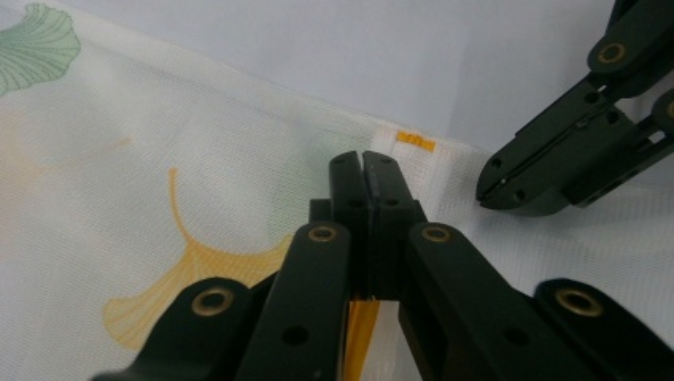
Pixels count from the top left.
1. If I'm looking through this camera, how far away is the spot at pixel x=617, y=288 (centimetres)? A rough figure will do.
10 centimetres or so.
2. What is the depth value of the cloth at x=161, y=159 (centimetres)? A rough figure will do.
12 centimetres, roughly.
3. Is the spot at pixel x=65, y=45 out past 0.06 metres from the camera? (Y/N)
Y
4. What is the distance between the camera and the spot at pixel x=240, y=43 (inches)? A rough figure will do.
Somewhere near 5 inches.
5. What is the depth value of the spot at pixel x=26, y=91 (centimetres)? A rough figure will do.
Somewhere near 13 centimetres.
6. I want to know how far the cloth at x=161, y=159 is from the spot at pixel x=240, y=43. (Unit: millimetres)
56 millimetres or so.
